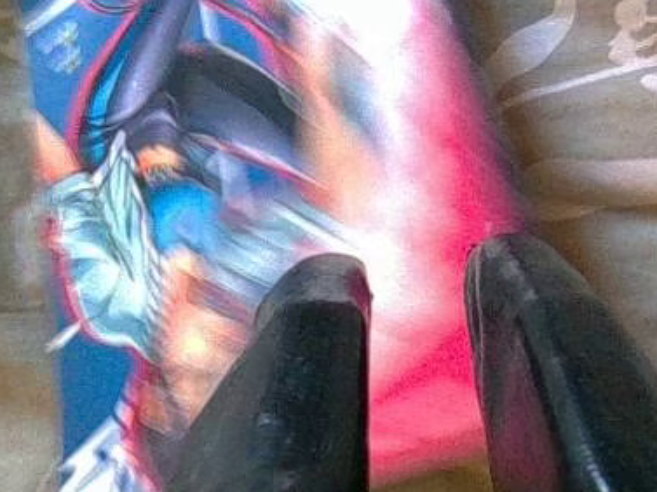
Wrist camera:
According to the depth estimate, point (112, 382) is 20.3 centimeters from the camera.
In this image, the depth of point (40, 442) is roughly 22.7 centimeters.
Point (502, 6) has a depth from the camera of 19.0 centimeters.
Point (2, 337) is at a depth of 24.2 centimeters.
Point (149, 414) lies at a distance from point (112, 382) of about 1.6 centimeters.
